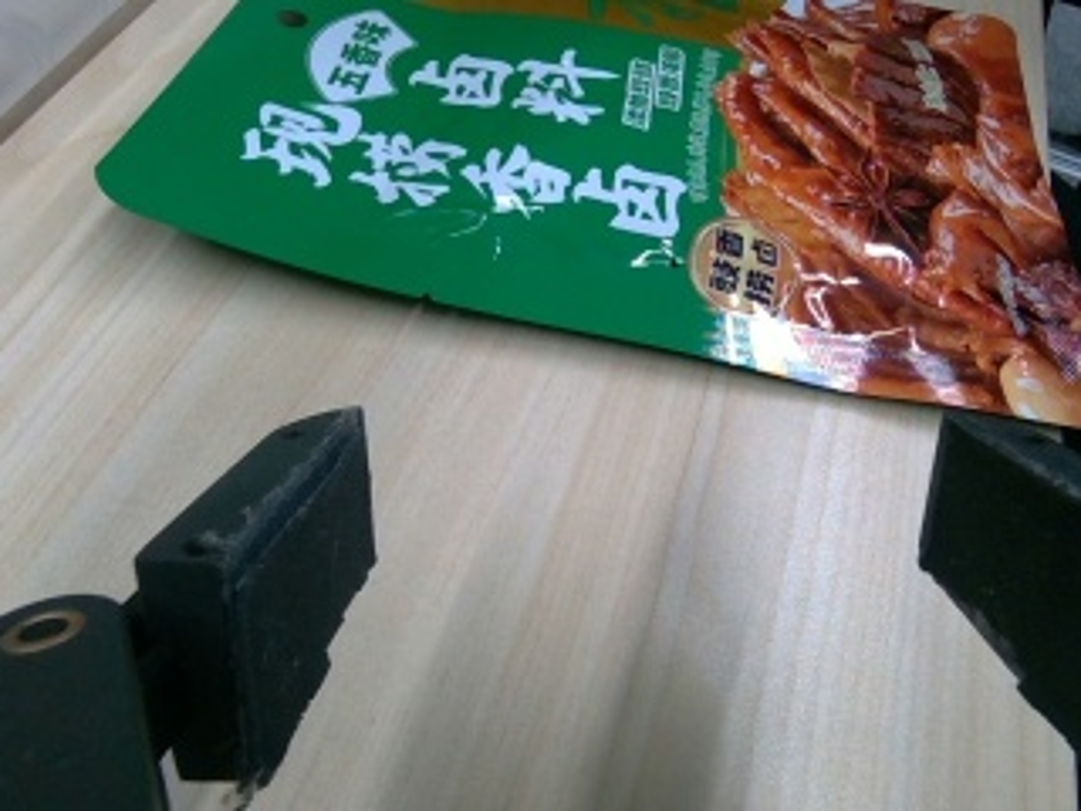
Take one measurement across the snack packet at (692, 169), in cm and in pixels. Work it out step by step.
Real size ≈ 22.6 cm
Endpoints: (165, 90), (1057, 225)
Apparent size = sqrt((1057 - 165)^2 + (225 - 90)^2) = 902 px
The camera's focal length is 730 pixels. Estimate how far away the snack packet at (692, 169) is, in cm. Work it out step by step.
Distance from the camera = focal length * real size / apparent size = 730 * 22.6 / 902 = 18.3 cm
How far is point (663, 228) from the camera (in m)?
0.17
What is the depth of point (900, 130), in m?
0.20
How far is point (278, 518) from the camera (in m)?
0.07
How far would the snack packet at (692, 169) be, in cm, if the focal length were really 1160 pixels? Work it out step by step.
Distance from the camera = focal length * real size / apparent size = 1160 * 22.6 / 902 = 29.1 cm
